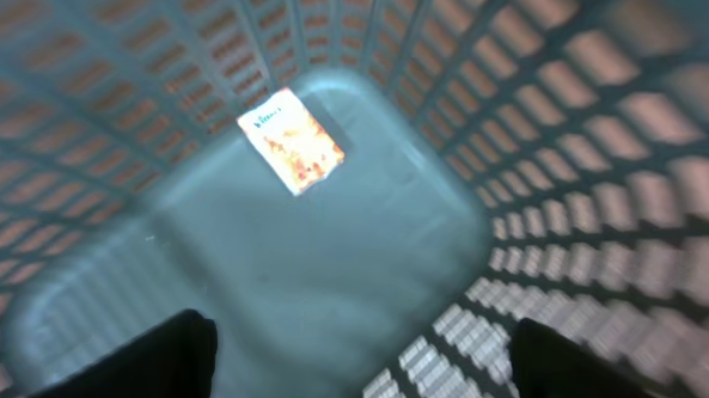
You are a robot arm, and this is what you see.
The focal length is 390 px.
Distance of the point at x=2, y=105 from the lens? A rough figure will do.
approximately 18 cm

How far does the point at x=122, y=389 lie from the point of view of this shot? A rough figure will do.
approximately 6 cm

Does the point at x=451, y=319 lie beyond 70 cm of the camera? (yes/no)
no

